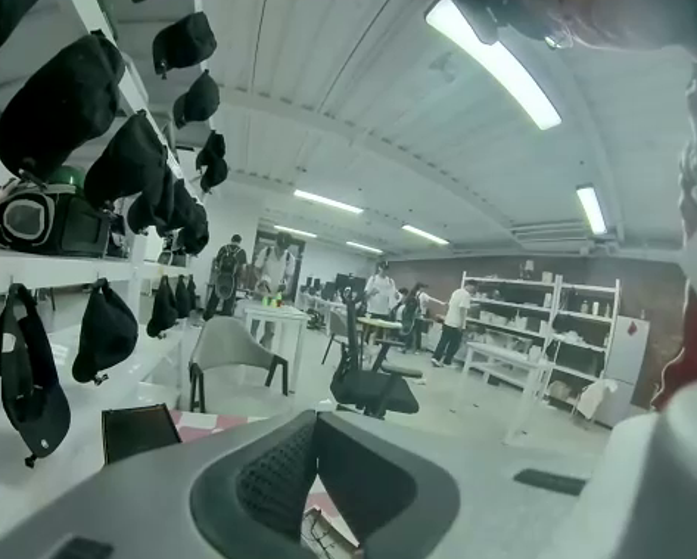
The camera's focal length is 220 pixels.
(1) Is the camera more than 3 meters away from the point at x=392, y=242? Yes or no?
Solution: yes
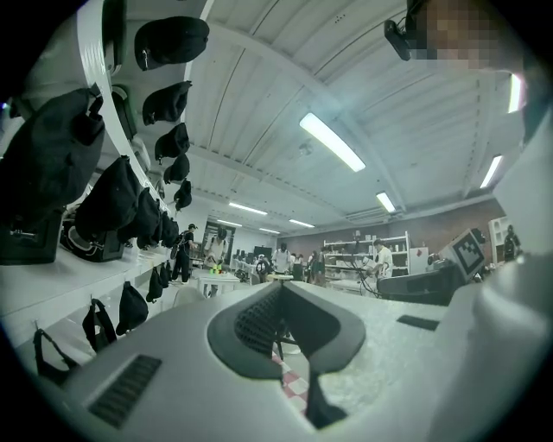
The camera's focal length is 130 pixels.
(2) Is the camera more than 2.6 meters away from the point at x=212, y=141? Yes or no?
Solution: no
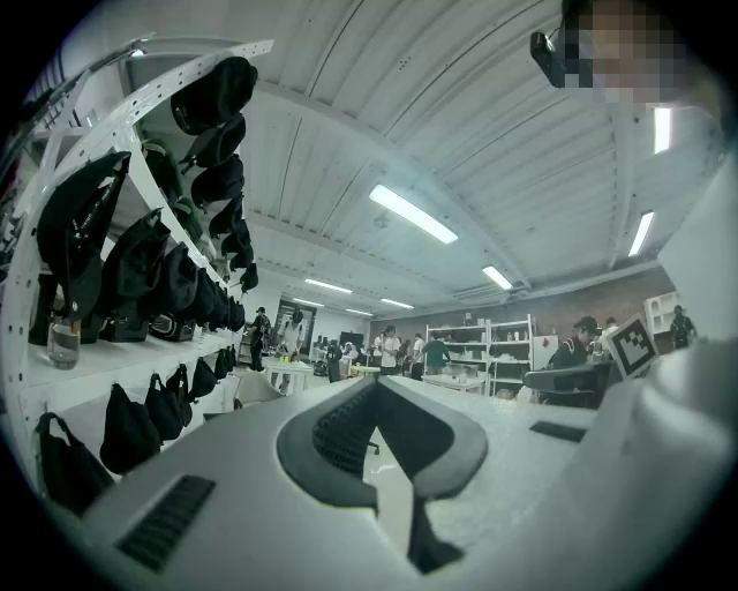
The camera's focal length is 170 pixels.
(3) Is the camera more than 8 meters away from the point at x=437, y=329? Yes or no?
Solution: no
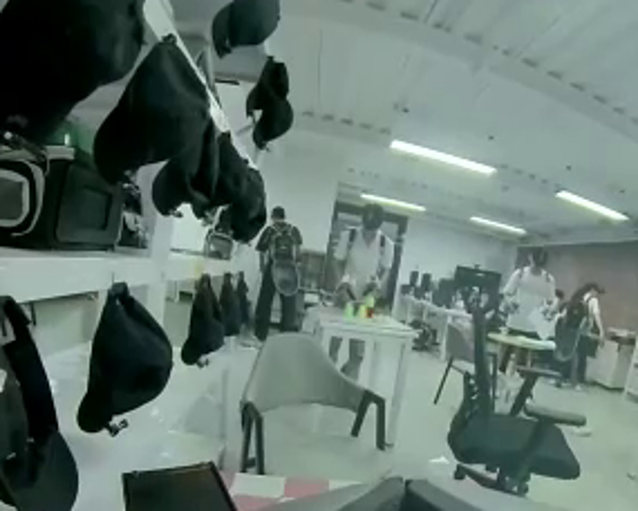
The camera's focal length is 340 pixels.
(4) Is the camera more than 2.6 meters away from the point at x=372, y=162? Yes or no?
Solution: yes
